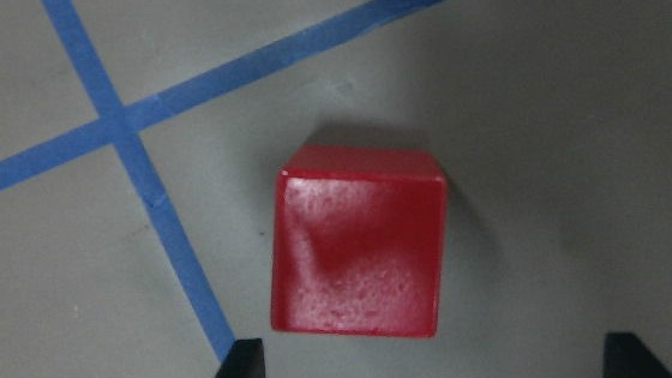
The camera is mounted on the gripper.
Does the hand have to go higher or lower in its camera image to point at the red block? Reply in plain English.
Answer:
Up from the camera's view.
